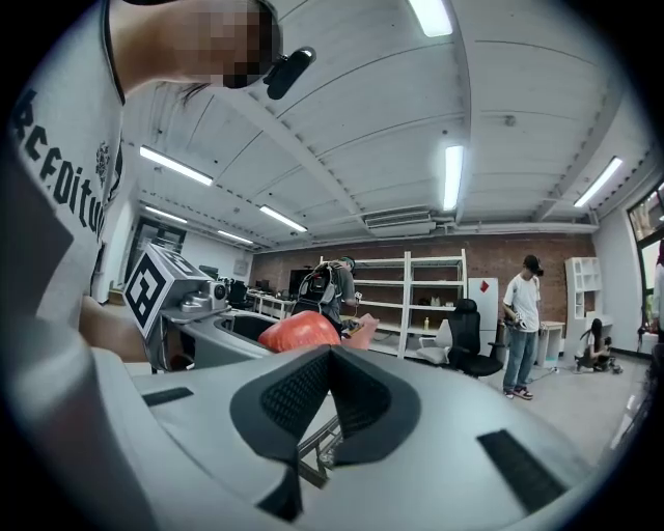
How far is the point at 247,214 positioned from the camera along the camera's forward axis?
332.0 cm

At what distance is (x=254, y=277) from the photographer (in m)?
5.532

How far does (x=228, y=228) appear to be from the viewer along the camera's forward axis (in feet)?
12.997

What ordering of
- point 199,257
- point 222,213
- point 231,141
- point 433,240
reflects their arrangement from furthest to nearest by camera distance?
1. point 199,257
2. point 222,213
3. point 433,240
4. point 231,141

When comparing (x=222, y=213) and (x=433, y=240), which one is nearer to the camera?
(x=433, y=240)

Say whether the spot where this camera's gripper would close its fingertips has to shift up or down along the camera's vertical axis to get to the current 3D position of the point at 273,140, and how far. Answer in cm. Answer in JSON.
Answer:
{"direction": "up", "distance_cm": 146.1}

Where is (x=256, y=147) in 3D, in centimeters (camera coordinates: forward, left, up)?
(154.3, 91.1, 142.1)

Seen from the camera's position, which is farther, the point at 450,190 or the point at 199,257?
the point at 199,257

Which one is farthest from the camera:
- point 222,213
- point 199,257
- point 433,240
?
point 199,257

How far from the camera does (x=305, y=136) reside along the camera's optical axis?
4.641 ft

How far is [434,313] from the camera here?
2.485m

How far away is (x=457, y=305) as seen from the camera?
1.547m

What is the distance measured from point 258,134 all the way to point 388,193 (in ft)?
6.316

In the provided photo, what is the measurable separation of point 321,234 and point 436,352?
3.505 m

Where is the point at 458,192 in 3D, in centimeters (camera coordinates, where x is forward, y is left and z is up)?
(149.4, -150.6, 87.1)

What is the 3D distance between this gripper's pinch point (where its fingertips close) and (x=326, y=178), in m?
2.156

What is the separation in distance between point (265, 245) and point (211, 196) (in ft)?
7.790

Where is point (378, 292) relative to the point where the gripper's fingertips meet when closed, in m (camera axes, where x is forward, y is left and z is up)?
(2.973, -0.933, -0.510)

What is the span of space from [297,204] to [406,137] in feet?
6.966

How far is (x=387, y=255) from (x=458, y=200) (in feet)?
5.536

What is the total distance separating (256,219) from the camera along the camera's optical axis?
3569 millimetres

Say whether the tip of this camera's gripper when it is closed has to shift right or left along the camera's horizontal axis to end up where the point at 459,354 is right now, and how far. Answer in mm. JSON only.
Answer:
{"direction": "right", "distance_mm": 1262}

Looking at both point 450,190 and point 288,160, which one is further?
point 288,160

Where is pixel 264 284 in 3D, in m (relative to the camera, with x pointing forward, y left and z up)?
(4.927, 2.235, -0.645)

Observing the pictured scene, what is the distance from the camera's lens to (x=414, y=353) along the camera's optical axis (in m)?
2.117

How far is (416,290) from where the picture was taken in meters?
2.721

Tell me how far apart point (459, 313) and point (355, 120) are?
2367mm
